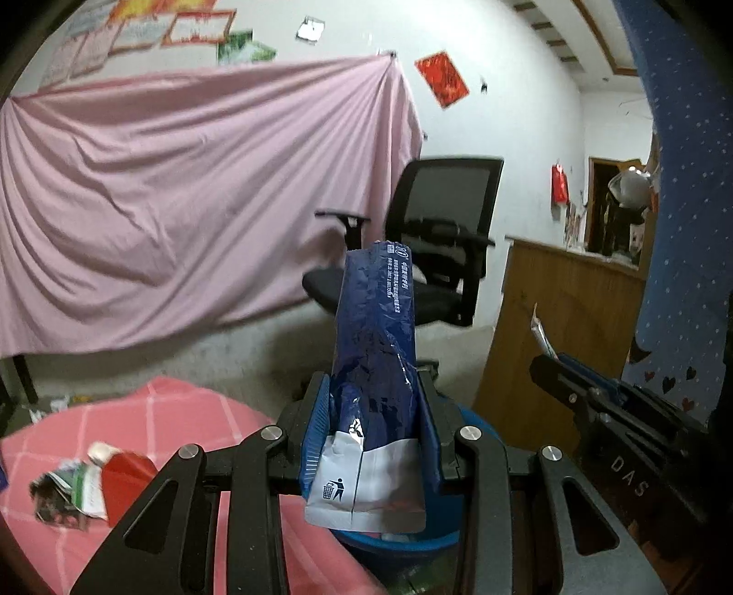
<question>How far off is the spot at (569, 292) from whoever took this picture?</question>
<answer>~51.4cm</answer>
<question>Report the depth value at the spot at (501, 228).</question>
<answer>~173.9cm</answer>
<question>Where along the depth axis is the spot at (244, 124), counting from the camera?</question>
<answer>~77.9cm</answer>
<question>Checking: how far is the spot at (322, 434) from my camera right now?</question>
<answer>~9.4cm</answer>
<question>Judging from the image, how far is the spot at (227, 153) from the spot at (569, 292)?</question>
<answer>~111.0cm</answer>
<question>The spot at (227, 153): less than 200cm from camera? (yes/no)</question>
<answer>yes</answer>
